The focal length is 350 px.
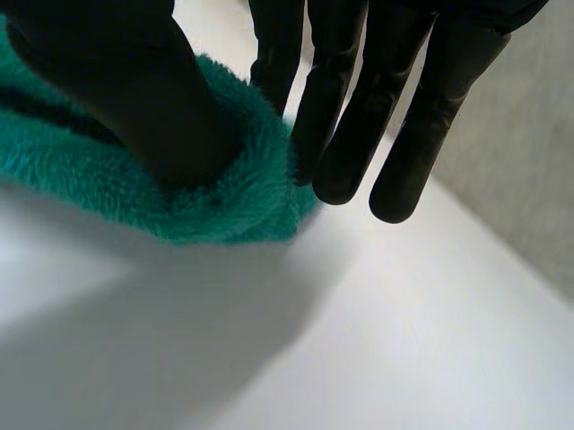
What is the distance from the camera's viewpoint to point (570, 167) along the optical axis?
0.47 metres

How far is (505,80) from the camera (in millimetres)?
488

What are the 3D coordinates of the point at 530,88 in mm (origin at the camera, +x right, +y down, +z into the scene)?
(336, -169, 476)

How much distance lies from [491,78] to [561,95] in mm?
87

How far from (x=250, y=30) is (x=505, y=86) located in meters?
0.41

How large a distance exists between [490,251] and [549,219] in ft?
0.37

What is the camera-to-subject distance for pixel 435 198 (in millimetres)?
503

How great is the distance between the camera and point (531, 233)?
51.1cm

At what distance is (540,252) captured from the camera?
51.1 centimetres

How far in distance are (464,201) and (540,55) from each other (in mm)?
216

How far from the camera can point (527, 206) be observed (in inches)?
19.96

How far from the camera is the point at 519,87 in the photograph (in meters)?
0.48

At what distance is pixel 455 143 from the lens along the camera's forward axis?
1.770 feet

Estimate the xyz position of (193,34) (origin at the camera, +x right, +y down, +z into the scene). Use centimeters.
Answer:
(-12.1, -23.7, 46.8)

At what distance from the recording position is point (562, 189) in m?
0.48

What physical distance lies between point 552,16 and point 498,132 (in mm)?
151

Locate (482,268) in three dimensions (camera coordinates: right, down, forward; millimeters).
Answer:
(234, 67, 415)

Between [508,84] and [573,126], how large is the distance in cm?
9.8
